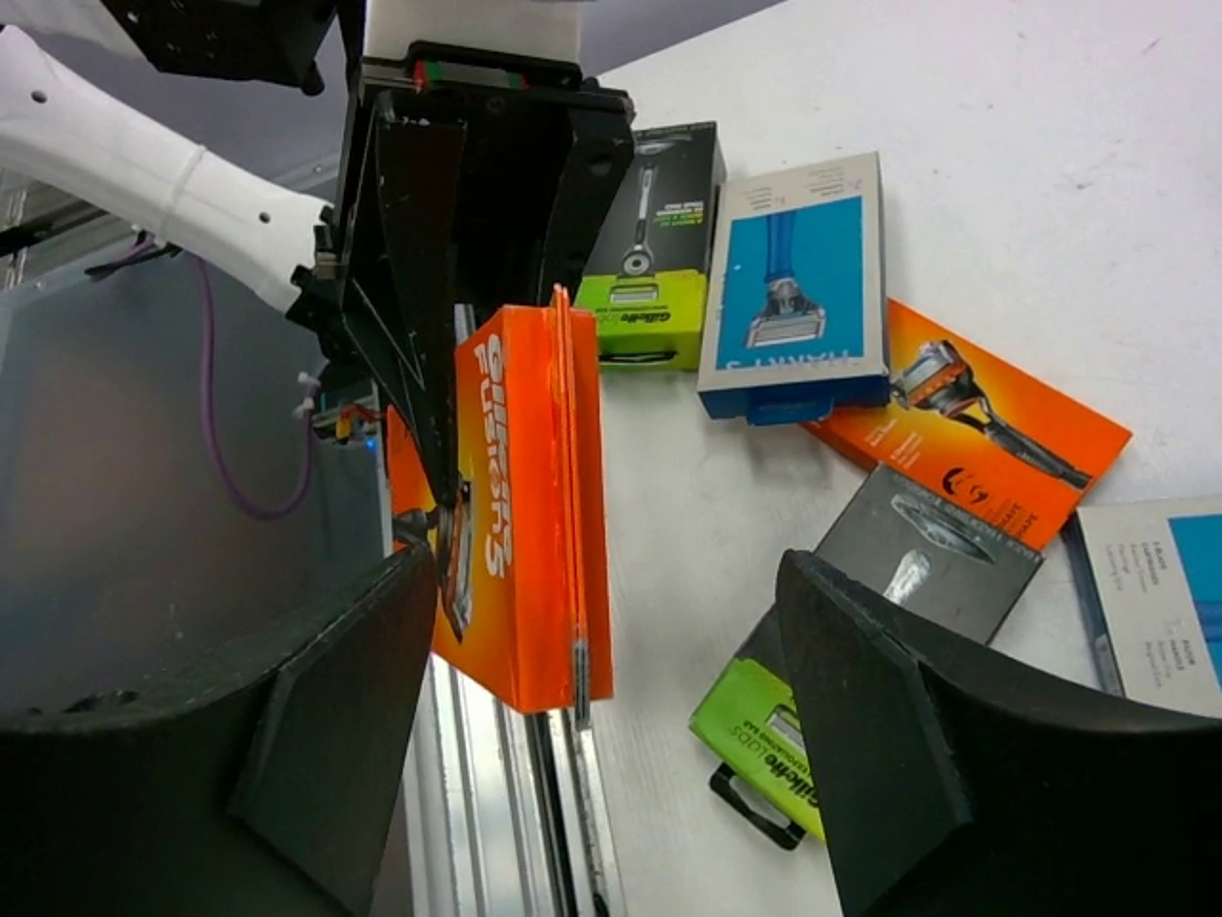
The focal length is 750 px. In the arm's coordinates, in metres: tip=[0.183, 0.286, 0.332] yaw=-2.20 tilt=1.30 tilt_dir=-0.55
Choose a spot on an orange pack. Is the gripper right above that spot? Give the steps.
Orange pack: at (527, 635)
Where the gripper would land: (748, 699)
Offset right in the image ≈ -0.024 m
Offset up in the image ≈ -0.009 m (measured in the arm's xy plane; from this camera angle, the point appears above the landing spot)
Image right, in the arm's axes = (cos(yaw), sin(yaw)) = (cos(-2.20), sin(-2.20)) = (-0.589, -0.808)
Image up, in the arm's axes = (-sin(yaw), cos(yaw)) = (0.808, -0.589)
Move = offset right * image right + offset up * image up = -0.024 * (-0.589, -0.808) + (-0.009) * (0.808, -0.589) = (0.007, 0.025) m
New position = tip + move = (0.183, 0.286) + (0.007, 0.025) = (0.190, 0.311) m
Length of the move = sqrt(0.007^2 + 0.025^2) = 0.026 m
Lined up (within 0.02 m)? 0.026 >= 0.02, so no
